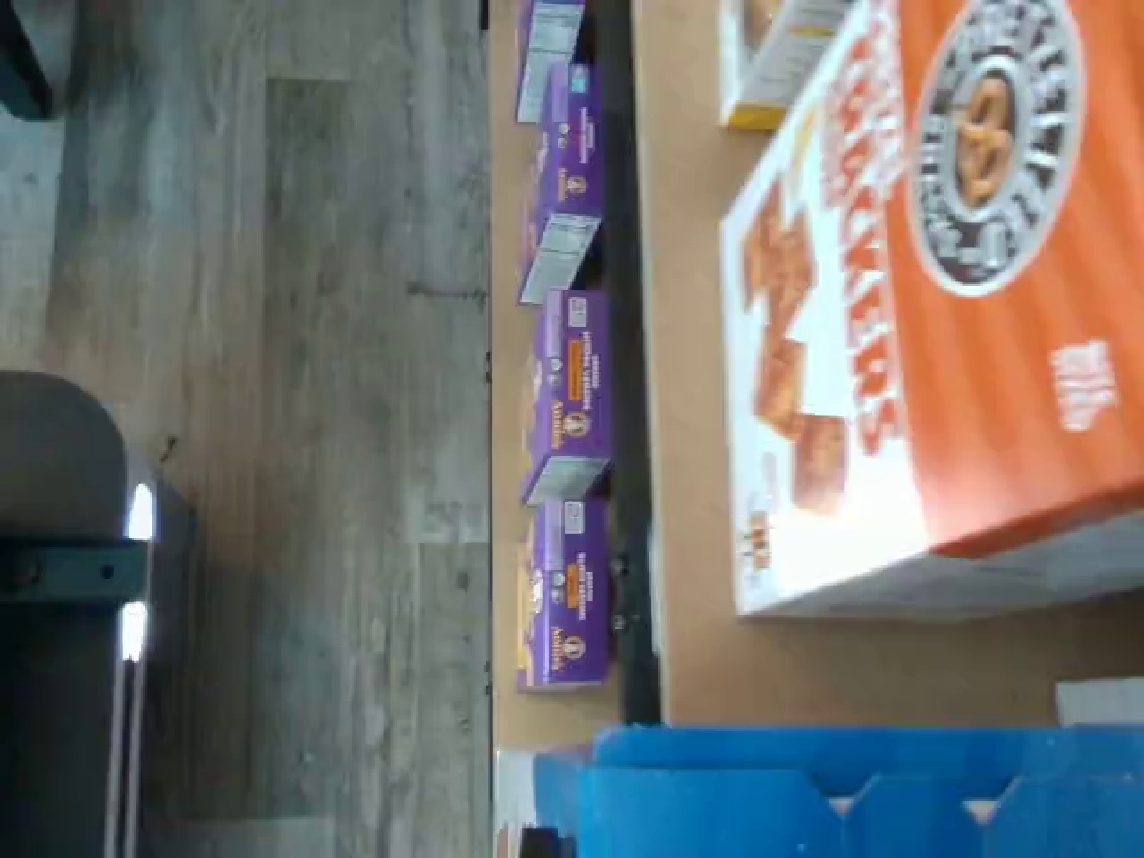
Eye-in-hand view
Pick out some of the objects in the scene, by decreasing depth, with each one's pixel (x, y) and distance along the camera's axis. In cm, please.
1. purple snack box: [563, 215], 88.8 cm
2. purple snack box: [567, 437], 83.0 cm
3. purple snack box: [563, 583], 80.1 cm
4. white and yellow box: [769, 49], 34.5 cm
5. orange pretzel box: [933, 274], 21.8 cm

